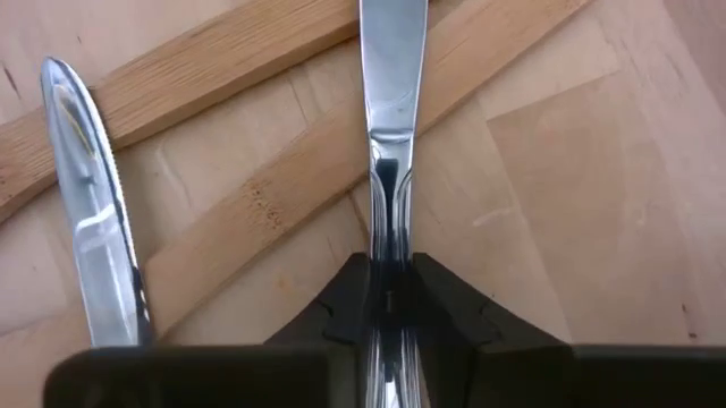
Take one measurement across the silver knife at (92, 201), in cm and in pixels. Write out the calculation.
Real size ~ 1.4 cm
Endpoints: (66, 207), (122, 195)
Size in the image = sqrt((122 - 66)**2 + (207 - 195)**2) = 57 px
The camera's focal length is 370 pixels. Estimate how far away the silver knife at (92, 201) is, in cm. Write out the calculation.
Depth = focal length * real size / size in the image = 370 * 1.4 / 57 = 9.1 cm
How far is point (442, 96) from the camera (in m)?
0.092
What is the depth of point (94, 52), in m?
0.096
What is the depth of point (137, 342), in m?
0.091
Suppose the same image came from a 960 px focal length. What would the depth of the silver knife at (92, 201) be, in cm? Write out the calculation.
Depth = focal length * real size / size in the image = 960 * 1.4 / 57 = 23.6 cm
